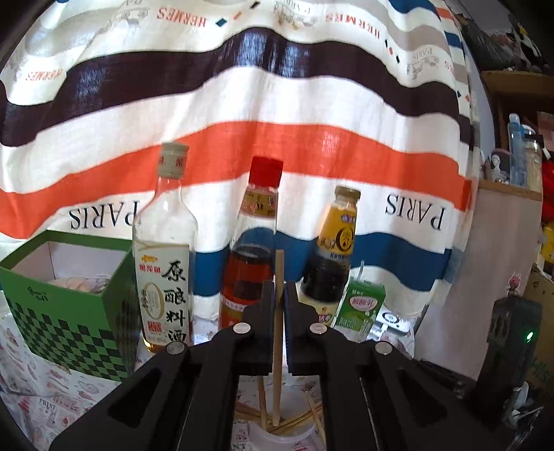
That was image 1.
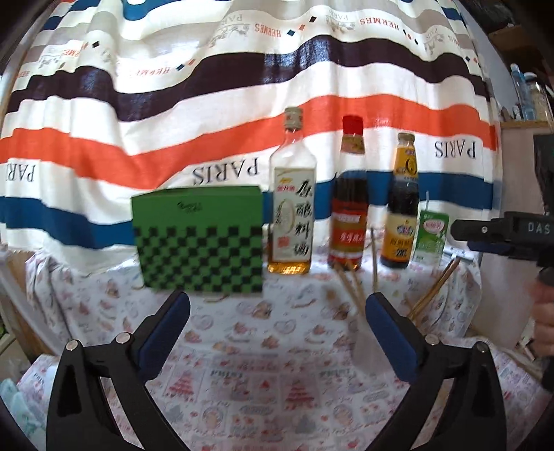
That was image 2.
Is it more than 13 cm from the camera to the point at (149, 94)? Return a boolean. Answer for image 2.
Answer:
True
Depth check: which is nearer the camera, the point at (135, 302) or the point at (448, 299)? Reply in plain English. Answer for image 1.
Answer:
That would be the point at (135, 302).
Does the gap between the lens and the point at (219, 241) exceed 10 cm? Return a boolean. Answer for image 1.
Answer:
True
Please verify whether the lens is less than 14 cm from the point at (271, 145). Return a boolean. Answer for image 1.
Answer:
False
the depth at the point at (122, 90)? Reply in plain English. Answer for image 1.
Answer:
I'd say 14.3 cm.
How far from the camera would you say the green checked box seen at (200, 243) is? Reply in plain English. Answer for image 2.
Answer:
Roughly 24.7 cm.
